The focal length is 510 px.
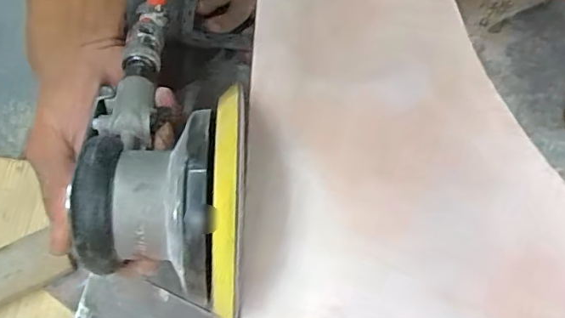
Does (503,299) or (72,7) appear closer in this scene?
(503,299)

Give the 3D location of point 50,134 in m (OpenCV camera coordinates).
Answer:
(-0.126, -0.014, 0.264)

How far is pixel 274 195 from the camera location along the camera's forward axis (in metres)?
0.26

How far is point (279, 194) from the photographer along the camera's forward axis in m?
0.26

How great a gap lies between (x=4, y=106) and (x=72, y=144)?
0.25 meters

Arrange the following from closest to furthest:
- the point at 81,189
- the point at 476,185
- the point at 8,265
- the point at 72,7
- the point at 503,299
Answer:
the point at 81,189
the point at 503,299
the point at 476,185
the point at 72,7
the point at 8,265

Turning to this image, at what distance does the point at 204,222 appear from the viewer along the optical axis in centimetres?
21.6

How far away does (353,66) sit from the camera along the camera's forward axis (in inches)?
11.39

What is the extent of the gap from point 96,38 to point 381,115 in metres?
0.18

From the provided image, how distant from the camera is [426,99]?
0.29 m

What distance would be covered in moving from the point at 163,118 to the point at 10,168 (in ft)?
0.61

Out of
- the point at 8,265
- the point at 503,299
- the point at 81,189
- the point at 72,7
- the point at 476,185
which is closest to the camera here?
the point at 81,189

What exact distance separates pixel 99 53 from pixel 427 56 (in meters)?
0.19

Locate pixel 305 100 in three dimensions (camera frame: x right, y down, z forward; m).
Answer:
(0.011, -0.030, 0.278)

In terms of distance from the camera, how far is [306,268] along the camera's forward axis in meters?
0.25

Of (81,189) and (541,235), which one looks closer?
(81,189)

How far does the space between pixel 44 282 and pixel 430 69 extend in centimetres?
29.0

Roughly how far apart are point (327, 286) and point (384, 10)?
0.16m

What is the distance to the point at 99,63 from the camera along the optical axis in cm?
30.5

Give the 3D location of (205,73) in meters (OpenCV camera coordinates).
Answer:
(-0.073, -0.079, 0.477)

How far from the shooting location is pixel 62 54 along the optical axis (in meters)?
0.30

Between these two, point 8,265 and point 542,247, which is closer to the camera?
point 542,247

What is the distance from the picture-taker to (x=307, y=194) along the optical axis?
26.1 centimetres
